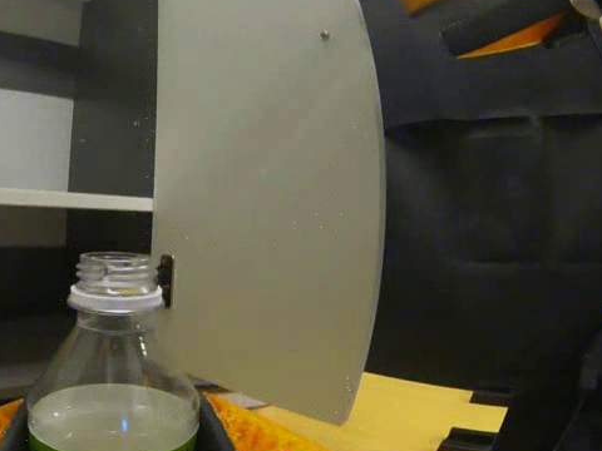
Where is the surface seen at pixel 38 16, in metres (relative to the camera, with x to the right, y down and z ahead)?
(-0.420, -0.441, 0.523)

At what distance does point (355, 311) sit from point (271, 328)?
0.083m

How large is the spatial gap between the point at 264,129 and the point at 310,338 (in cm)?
20.7

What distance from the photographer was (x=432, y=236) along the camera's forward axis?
1.207 m

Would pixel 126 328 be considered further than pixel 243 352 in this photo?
No

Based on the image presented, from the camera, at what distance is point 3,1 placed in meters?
0.460

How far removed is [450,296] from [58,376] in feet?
4.028

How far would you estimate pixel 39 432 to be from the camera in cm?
9.1

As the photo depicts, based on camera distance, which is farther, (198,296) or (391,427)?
(391,427)

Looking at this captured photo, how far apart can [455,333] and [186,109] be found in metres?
1.125

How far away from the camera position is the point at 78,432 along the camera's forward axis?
3.61 inches

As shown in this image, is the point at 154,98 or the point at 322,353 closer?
the point at 322,353

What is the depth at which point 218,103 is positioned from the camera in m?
0.387

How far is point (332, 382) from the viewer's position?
0.317 meters

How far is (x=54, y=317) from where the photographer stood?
20.44 inches

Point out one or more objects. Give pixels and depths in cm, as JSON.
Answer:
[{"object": "tabletop", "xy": [393, 414], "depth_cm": 59.2}]

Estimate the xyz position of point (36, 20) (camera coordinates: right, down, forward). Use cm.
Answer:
(-42.2, -43.2, 52.3)

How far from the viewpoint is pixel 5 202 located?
0.283 m
